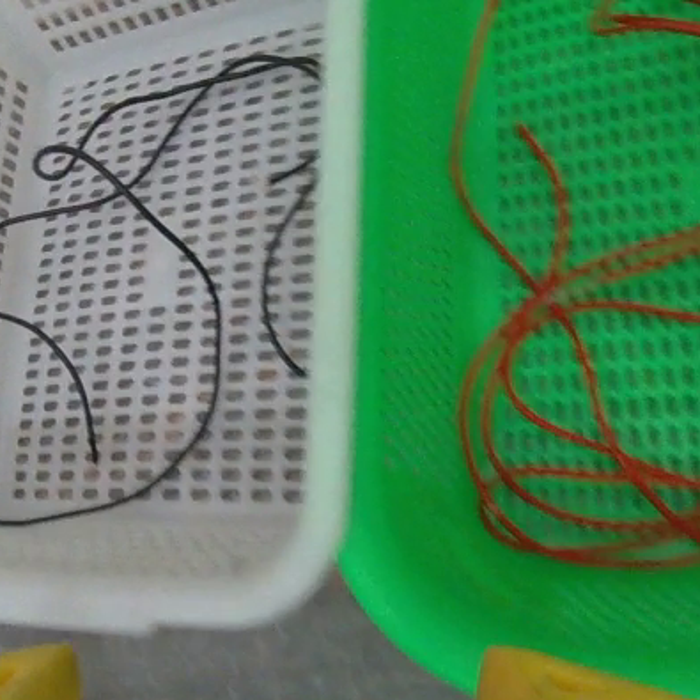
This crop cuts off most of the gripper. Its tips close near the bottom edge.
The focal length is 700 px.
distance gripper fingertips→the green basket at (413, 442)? That's about 159 mm.
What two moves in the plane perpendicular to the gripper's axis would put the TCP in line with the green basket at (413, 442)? It's 47 mm right and 41 mm down.
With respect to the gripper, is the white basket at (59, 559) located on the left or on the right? I'm going with left.
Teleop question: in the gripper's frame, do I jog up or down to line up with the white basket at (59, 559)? Shift down.
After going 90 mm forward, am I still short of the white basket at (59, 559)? Yes.
